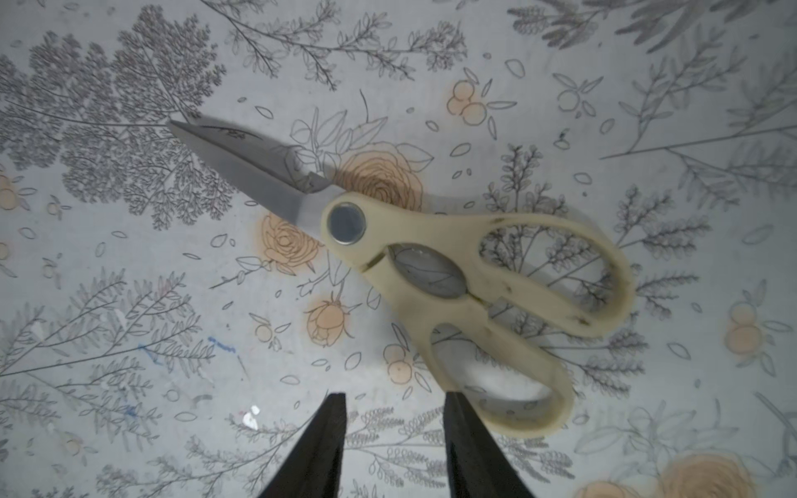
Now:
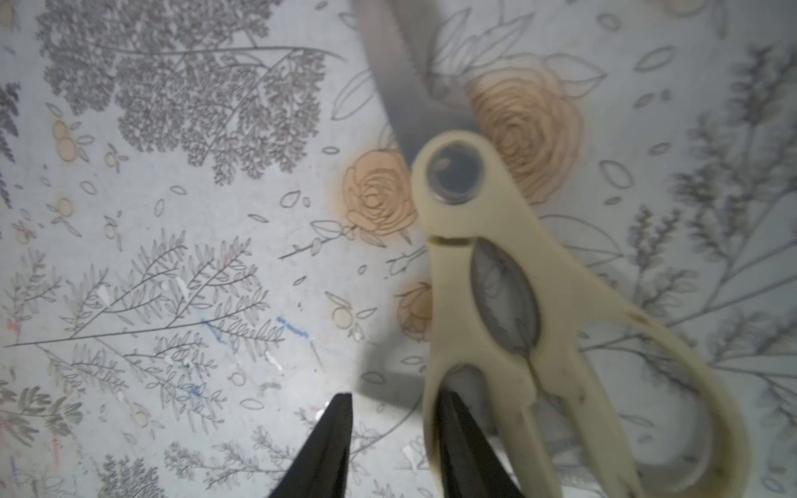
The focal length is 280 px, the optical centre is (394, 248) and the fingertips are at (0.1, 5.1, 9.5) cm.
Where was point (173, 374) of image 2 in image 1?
[108, 398]
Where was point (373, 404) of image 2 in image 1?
[290, 402]
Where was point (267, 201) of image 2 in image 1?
[200, 242]
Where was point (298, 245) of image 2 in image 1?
[226, 276]
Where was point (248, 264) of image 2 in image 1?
[183, 294]
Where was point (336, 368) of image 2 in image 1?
[259, 376]
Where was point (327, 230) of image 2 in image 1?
[250, 264]
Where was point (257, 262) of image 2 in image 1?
[190, 292]
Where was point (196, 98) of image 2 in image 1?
[138, 161]
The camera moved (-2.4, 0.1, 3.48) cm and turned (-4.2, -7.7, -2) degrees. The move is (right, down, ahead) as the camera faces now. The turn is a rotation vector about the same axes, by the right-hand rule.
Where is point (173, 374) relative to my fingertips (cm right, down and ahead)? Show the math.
In image 1: (108, 398)
Lens distortion: small, but non-square pixels can throw off triangulation
Estimated depth ≈ 12.3 cm
Right of the camera ≈ -9.8 cm
Down from the camera ≈ 5.2 cm
Offset = (right, down, depth) − fingertips = (-9.8, 5.2, 12.3) − (0.1, 5.1, 9.5) = (-9.9, 0.1, 2.8) cm
Between the fingers? no
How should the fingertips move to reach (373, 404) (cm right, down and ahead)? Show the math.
In image 1: (290, 402)
Lens distortion: small
Corrected for the turn = (290, 402) rotated by (4.2, 7.7, 2) degrees = (329, 368)
Shift in x = 329 − 373 = -44 px
Pixels from centre = 329 − 394 = -65 px
Depth = (focal length × move right − pixels from centre × move ahead) ÷ shift = (280 × (-2.4) − (-65) × 3.48) ÷ (-44) = (-672 − (-226.2)) ÷ (-44) = -445.8 ÷ (-44) = 10.1 cm
Right of the camera ≈ -0.8 cm
Down from the camera ≈ 5.3 cm
Offset = (right, down, depth) − fingertips = (-0.8, 5.3, 10.1) − (0.1, 5.1, 9.5) = (-0.9, 0.2, 0.6) cm
Between the fingers? yes
